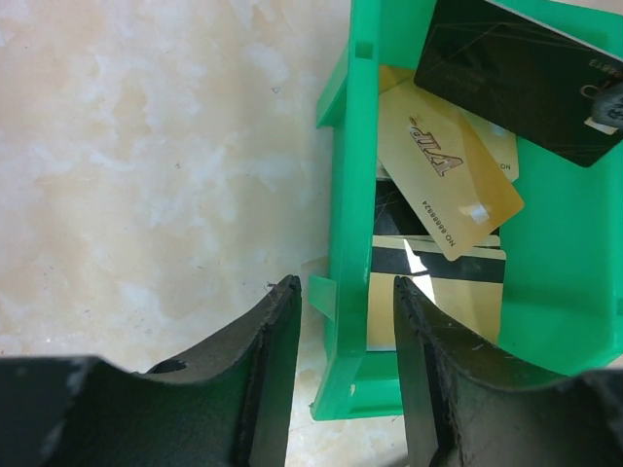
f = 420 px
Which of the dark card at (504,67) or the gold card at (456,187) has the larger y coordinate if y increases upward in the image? The dark card.
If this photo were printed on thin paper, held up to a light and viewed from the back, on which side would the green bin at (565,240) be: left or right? Left.
